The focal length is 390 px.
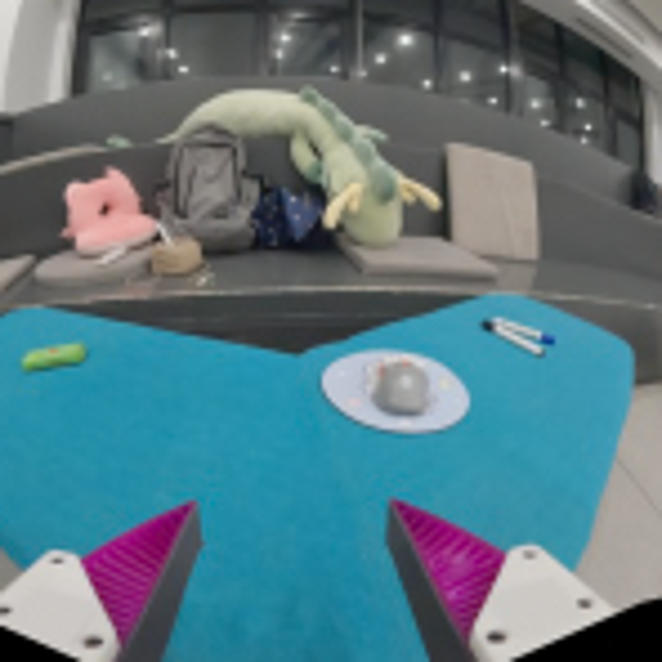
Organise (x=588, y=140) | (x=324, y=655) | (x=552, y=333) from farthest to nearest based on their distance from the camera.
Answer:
(x=588, y=140), (x=552, y=333), (x=324, y=655)

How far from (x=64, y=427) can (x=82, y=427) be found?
0.03 metres

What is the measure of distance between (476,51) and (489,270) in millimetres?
2730

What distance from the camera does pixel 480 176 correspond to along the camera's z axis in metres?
1.46

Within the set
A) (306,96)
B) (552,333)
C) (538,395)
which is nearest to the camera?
(538,395)

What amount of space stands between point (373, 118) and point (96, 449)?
1986 millimetres

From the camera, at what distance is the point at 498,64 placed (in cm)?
257.9

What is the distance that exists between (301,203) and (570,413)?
103.0 cm

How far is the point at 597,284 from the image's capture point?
1.34 metres

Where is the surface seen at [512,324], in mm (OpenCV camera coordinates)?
(375, -19, 749)

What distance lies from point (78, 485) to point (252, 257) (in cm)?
99.4

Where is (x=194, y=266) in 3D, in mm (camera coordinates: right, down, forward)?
(-379, -187, 1045)

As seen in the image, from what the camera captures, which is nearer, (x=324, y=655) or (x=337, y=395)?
(x=324, y=655)

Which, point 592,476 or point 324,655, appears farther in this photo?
point 592,476

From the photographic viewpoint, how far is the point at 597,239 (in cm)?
173.3

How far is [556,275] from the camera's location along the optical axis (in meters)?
1.36

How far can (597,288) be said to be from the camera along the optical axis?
1.26 metres

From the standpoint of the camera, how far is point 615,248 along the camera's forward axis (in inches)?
70.30

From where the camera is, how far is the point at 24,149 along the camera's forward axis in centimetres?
137.8

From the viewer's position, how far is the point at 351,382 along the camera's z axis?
51.7 centimetres

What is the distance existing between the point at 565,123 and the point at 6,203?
13.886ft

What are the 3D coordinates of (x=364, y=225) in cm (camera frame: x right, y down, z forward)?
(10.8, -32.9, 119.3)

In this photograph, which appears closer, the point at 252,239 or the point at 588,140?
the point at 252,239
